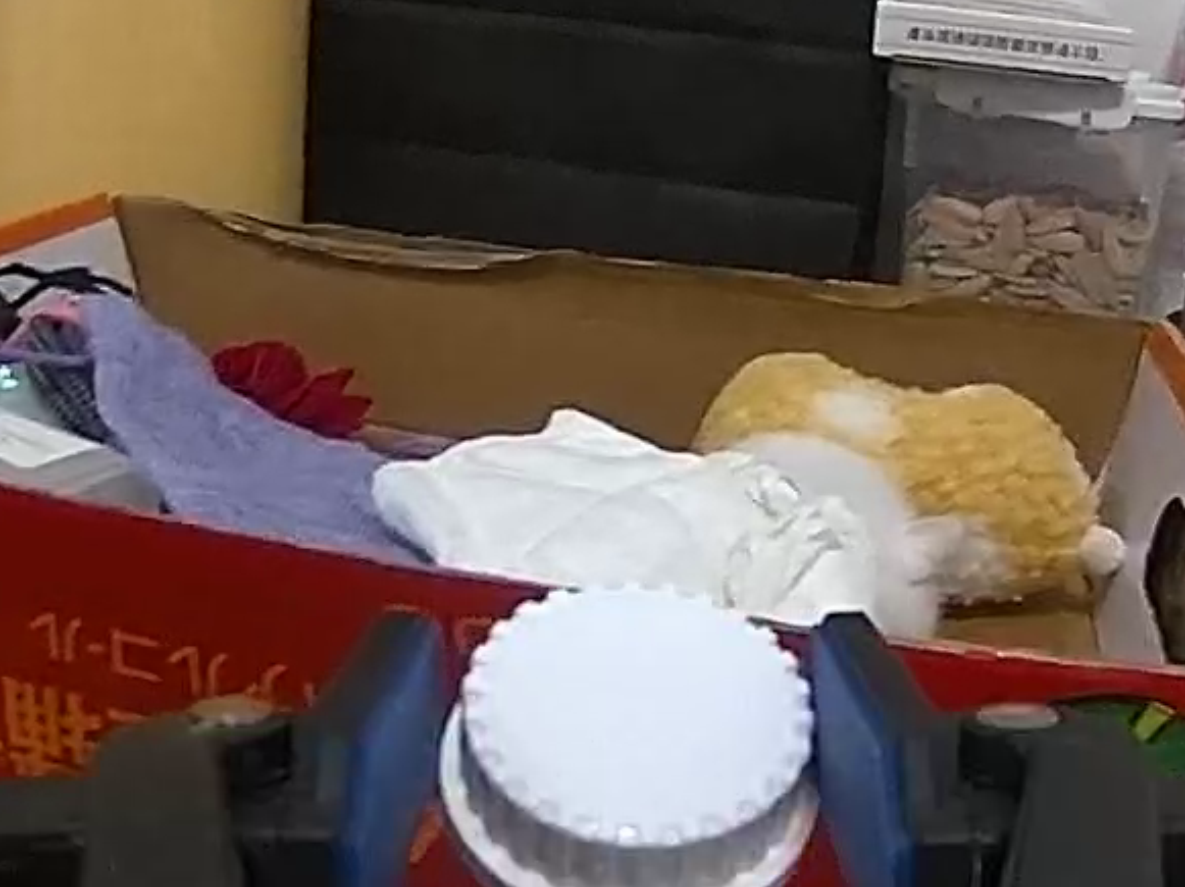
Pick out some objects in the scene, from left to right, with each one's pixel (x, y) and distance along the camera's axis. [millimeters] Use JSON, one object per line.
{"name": "purple cloth", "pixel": [215, 457], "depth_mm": 314}
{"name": "white cloth", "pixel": [582, 500], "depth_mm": 295}
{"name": "yellow plush toy", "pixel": [986, 496], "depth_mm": 357}

